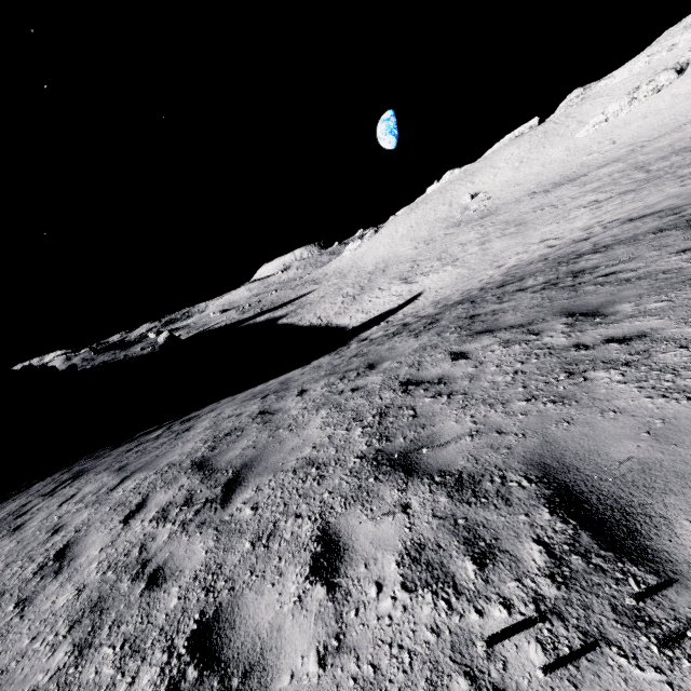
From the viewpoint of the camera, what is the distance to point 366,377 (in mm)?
7195

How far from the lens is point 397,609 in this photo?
220cm

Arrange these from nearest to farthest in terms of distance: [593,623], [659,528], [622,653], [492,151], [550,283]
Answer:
[622,653], [593,623], [659,528], [550,283], [492,151]

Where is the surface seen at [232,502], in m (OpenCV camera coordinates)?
(-1.41, 1.97, 4.32)

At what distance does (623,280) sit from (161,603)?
841 centimetres

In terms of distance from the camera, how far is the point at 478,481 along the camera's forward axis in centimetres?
289

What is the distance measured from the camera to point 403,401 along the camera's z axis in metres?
5.15

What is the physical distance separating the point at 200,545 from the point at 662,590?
152 inches

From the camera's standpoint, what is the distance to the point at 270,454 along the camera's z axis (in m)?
5.37

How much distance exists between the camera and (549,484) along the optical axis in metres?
2.56

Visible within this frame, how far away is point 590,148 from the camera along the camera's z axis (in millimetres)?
50094

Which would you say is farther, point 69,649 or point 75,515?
point 75,515

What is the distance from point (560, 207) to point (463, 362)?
34411mm

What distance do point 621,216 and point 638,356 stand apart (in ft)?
53.0

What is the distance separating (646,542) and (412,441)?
2208mm

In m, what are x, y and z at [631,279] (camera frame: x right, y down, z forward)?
(5.21, -1.21, 6.30)

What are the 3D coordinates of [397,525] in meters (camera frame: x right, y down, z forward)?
(0.43, 1.47, 2.83)

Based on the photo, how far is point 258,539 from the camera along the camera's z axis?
11.3ft

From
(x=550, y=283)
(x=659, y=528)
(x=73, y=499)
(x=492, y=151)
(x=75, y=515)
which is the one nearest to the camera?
(x=659, y=528)

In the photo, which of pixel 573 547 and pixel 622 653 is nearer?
pixel 622 653

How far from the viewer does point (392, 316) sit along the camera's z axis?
3189 centimetres

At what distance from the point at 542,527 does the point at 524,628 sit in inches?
25.7
